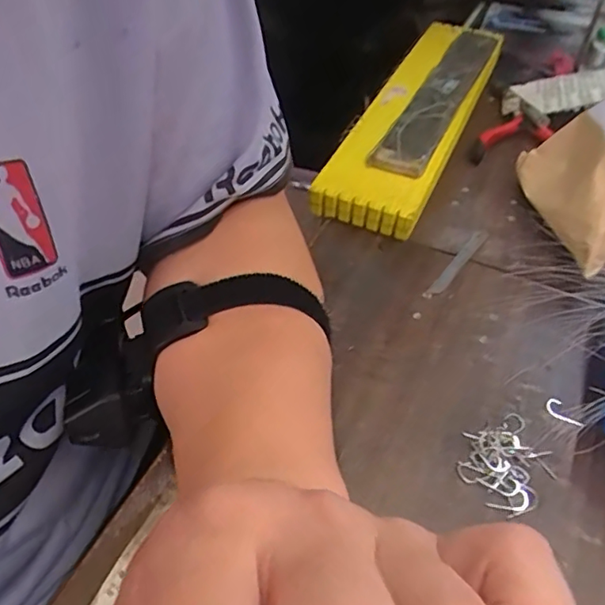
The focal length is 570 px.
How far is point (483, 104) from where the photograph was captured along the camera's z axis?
577 mm

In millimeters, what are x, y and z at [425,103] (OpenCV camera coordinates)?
(111, -180, 515)

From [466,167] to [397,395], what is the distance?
0.810 feet

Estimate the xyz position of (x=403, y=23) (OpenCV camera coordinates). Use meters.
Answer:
(0.121, -0.336, 0.686)

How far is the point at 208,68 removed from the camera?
276 millimetres

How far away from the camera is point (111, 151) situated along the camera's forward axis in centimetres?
26.1

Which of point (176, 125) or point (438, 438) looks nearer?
point (176, 125)

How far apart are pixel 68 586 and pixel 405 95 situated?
45.6cm

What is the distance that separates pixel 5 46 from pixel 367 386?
0.239 metres

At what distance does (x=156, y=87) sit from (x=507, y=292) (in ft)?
0.810

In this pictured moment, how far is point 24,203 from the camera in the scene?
0.228m

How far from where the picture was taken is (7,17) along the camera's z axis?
0.683 ft

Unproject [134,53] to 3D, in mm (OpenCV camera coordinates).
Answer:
(-71, -105, 242)

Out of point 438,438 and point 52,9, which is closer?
point 52,9

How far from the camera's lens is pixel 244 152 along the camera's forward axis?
299 millimetres

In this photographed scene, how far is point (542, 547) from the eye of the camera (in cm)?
12.3

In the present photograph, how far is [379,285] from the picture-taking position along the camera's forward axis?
393mm

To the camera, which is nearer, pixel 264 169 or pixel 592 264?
pixel 264 169

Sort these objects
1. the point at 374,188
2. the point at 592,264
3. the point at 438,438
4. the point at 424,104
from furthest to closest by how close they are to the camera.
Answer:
the point at 424,104 > the point at 374,188 > the point at 592,264 > the point at 438,438

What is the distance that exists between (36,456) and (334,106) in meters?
0.614

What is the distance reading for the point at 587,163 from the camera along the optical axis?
0.371 m

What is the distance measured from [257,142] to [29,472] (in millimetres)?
205

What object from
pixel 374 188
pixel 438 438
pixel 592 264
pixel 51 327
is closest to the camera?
pixel 51 327
